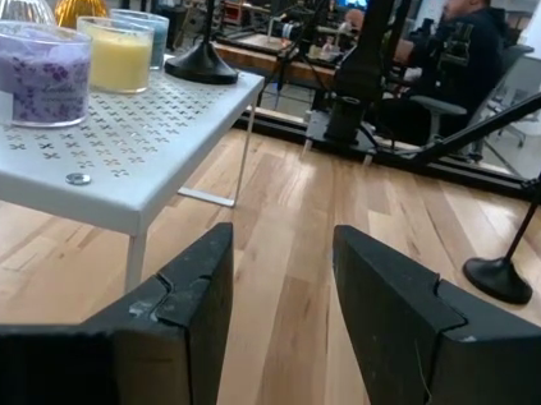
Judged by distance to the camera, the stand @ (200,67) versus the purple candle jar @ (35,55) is farther.
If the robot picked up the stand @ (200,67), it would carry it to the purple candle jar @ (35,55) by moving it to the left in the frame.
